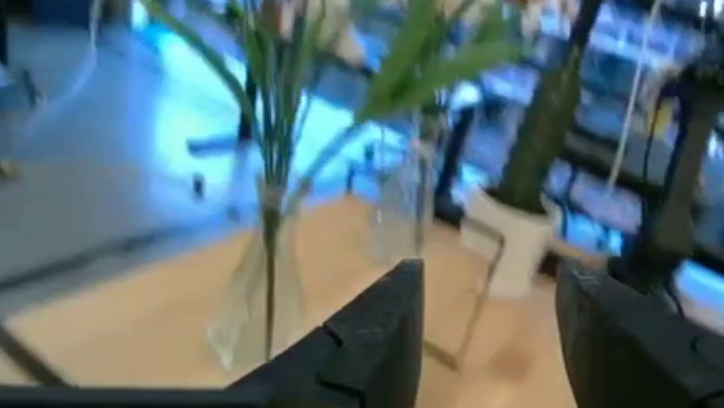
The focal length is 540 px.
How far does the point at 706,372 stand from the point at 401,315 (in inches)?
1.63

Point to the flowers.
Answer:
[270, 82]

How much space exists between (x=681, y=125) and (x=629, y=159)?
385mm

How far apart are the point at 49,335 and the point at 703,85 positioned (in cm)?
84.5

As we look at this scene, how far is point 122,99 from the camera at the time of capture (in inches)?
121.33

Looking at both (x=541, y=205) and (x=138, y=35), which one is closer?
(x=541, y=205)

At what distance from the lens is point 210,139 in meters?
2.925

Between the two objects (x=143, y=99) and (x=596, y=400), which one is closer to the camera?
(x=596, y=400)

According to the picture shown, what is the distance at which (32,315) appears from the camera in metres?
0.376

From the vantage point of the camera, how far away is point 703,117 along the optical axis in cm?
75.4

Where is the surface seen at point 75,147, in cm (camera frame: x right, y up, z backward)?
(-123.6, 24.9, -249.2)

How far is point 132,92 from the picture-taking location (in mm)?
3212

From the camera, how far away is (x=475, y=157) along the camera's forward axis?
96.04 inches

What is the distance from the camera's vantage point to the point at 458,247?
1.945 ft

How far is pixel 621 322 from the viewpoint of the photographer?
2.84 inches

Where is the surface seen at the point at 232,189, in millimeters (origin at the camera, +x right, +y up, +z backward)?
(-580, 70, -2535)

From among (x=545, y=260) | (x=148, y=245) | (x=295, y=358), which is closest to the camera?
(x=295, y=358)

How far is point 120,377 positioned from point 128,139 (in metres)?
2.550
